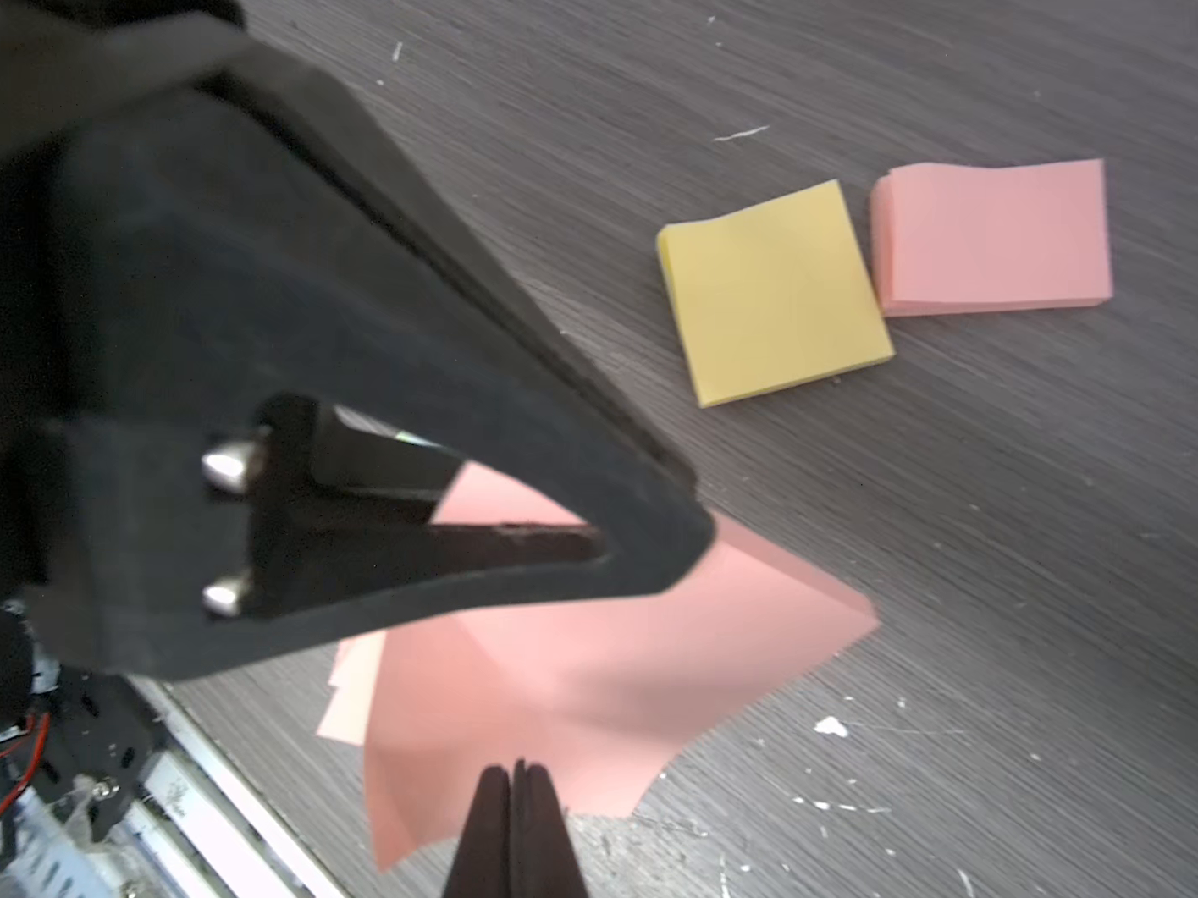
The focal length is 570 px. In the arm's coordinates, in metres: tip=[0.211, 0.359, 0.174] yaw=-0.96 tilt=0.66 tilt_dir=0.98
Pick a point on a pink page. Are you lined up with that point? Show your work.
Pink page: at (583, 686)
Where the gripper would land, going straight down: (558, 746)
Offset right in the image ≈ 0.006 m
Offset up in the image ≈ 0.013 m
Image right, in the arm's axes = (cos(yaw), sin(yaw)) = (cos(-0.96), sin(-0.96)) = (0.574, -0.819)
Image up, in the arm's axes = (-sin(yaw), cos(yaw)) = (0.819, 0.574)
Move = offset right · image right + offset up · image up = 0.006 · (0.574, -0.819) + 0.013 · (0.819, 0.574) = (0.014, 0.003) m
Goal = tip + move = (0.211, 0.359) + (0.014, 0.003) = (0.225, 0.362) m
Length of the move = √(0.014² + 0.003²) = 0.014 m
Lined up (within 0.02 m)? 0.014 < 0.02, so yes
